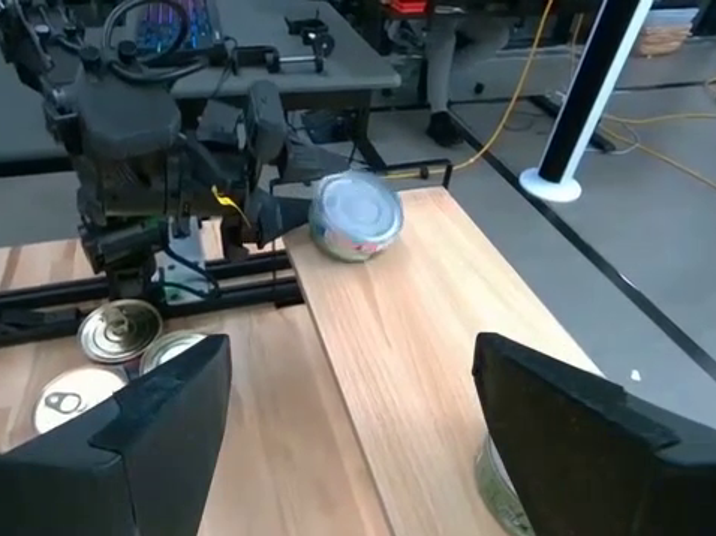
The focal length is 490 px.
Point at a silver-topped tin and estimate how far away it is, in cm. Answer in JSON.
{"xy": [119, 330], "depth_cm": 51.7}
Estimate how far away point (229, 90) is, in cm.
75.2
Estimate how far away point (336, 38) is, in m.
0.94
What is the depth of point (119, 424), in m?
0.07
